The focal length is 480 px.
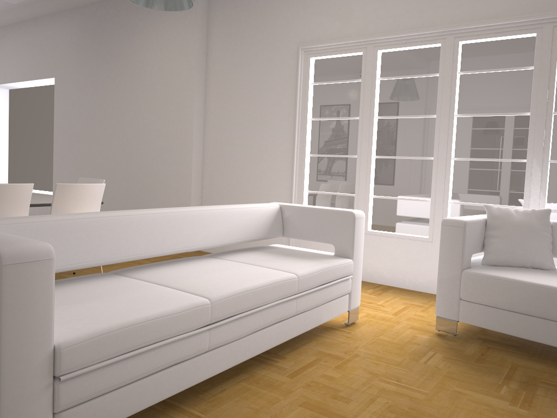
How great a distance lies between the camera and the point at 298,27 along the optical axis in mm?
5422

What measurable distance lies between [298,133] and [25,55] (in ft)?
19.0

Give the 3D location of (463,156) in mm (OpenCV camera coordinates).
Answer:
(1719, -395, 4490)

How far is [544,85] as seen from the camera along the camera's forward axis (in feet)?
13.3

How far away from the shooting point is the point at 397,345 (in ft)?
10.5

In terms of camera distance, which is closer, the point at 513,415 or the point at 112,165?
the point at 513,415

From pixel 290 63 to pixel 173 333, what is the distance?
408cm

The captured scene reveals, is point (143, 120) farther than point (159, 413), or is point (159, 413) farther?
point (143, 120)

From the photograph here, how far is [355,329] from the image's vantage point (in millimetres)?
3482

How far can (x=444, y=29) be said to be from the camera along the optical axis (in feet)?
14.7

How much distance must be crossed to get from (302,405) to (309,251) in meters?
1.46

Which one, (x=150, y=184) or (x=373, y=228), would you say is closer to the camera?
(x=373, y=228)

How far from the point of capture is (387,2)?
4820 millimetres

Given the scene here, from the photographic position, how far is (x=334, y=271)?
3.22 meters

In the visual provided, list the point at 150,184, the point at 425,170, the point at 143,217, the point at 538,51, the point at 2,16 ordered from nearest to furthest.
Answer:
the point at 143,217 → the point at 538,51 → the point at 425,170 → the point at 150,184 → the point at 2,16

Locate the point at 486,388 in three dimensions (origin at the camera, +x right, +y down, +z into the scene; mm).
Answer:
(1122, 1024, 2601)

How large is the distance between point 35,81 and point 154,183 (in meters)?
3.63

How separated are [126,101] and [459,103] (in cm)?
457

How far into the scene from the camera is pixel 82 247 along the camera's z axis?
7.79 feet

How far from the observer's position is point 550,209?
353cm

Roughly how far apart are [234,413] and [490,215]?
2380 mm

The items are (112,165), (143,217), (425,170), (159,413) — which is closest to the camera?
(159,413)

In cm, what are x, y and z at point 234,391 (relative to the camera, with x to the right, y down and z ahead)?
(-22, 97, 244)
